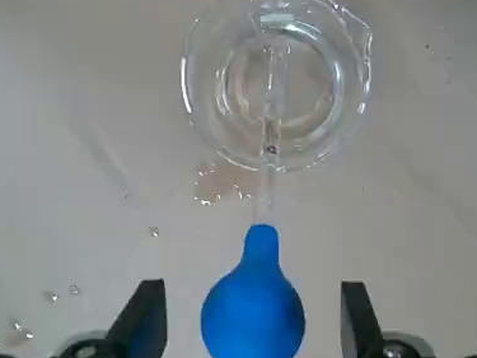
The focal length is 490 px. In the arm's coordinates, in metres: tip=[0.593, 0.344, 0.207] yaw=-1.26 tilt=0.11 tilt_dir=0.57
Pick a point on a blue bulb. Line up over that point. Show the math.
Blue bulb: pixel (253, 322)
Spot straight below the gripper: (255, 299)
Offset right in the image ≈ 0.001 m
Offset up in the image ≈ -0.004 m
Image right, in the arm's axes = (cos(yaw), sin(yaw)) = (cos(-1.26), sin(-1.26)) = (0.306, -0.952)
Image up, in the arm's axes = (-sin(yaw), cos(yaw)) = (0.952, 0.306)
Move = offset right * image right + offset up * image up = 0.001 * (0.306, -0.952) + (-0.004) * (0.952, 0.306) = (-0.004, -0.002) m
Target = tip + move = (0.593, 0.344) + (-0.004, -0.002) = (0.589, 0.342) m
Distance to move = sqrt((-0.004)^2 + (-0.002)^2) = 0.004 m
Lined up to begin with (within 0.02 m)? 0.004 < 0.02, so yes
